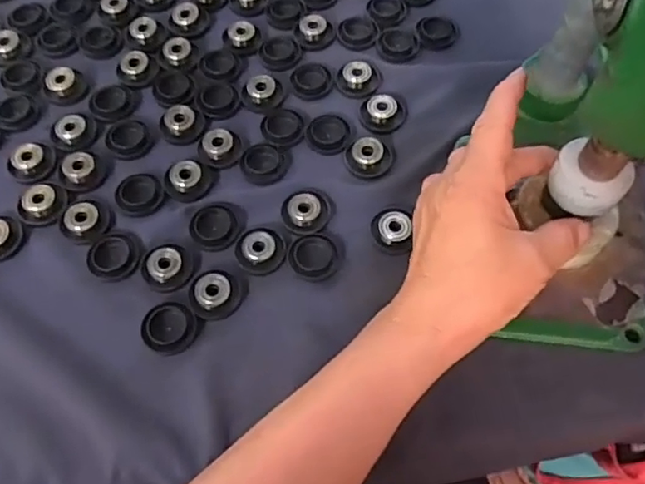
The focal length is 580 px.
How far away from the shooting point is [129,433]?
0.326 metres

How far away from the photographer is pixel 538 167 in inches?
12.78

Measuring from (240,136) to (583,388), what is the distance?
28.1 centimetres

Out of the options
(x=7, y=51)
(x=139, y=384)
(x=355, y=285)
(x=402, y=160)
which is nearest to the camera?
(x=139, y=384)

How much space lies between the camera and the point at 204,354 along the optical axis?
1.144ft

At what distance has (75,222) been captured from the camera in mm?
382

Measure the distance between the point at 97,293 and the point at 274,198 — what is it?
130 millimetres

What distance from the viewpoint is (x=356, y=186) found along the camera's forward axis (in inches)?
15.75

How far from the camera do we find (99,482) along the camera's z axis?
0.318 meters

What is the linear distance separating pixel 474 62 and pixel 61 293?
339 mm

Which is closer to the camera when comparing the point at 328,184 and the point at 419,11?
the point at 328,184

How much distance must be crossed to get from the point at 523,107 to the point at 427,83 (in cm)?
7.8

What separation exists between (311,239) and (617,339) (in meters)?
0.196

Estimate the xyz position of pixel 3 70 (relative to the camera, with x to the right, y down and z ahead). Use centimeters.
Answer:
(-24.9, -13.4, 45.0)

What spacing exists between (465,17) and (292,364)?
32.0 centimetres

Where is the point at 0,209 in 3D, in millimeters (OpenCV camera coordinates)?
(-222, -22, 396)

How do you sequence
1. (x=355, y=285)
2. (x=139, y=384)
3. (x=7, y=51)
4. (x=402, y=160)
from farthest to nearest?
(x=7, y=51) → (x=402, y=160) → (x=355, y=285) → (x=139, y=384)

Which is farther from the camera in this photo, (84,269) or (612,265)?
(84,269)

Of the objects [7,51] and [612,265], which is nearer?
[612,265]

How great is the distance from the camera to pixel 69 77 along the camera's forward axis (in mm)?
437

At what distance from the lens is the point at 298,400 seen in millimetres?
273

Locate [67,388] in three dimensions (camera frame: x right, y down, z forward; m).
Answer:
(-0.149, 0.086, 0.337)

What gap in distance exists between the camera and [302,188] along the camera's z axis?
0.401m
